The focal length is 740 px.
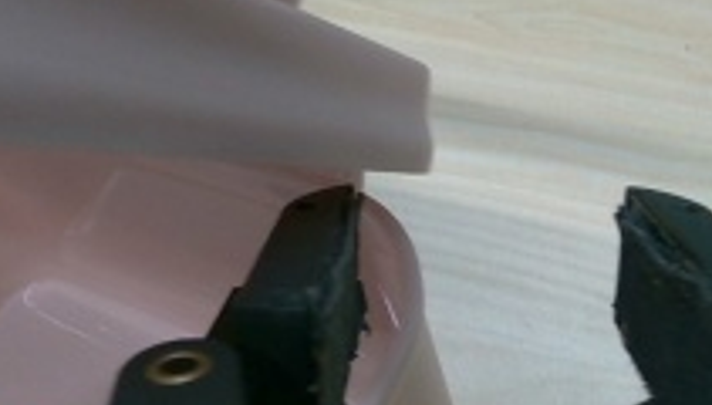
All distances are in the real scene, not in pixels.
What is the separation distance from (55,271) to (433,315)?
0.15m

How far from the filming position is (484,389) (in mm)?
242

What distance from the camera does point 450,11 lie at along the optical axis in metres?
0.36

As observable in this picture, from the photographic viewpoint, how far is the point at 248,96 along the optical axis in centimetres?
8.1

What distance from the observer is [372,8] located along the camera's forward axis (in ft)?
1.22

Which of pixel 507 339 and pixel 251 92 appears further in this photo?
pixel 507 339

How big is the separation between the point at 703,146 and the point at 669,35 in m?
0.07

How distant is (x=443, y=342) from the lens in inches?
10.06

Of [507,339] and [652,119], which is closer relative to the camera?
[507,339]

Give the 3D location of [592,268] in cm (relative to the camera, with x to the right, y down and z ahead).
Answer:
(8.5, 2.4, 25.7)

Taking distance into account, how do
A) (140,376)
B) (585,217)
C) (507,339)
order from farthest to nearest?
(585,217) → (507,339) → (140,376)

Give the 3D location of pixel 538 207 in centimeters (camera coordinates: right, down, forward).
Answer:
(7.1, 0.2, 27.8)

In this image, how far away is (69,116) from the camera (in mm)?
67

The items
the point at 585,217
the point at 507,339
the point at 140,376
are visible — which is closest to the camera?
the point at 140,376

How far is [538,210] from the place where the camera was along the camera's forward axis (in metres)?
0.28

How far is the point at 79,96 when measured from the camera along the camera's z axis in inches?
2.64

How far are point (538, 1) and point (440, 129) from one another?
89 millimetres

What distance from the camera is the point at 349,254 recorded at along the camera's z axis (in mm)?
88

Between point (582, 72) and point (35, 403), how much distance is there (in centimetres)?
25.1

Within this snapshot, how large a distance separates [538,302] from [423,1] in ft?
0.58

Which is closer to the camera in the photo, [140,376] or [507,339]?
[140,376]

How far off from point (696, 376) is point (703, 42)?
0.895 feet

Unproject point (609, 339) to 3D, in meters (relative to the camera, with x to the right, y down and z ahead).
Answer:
(0.086, 0.046, 0.241)
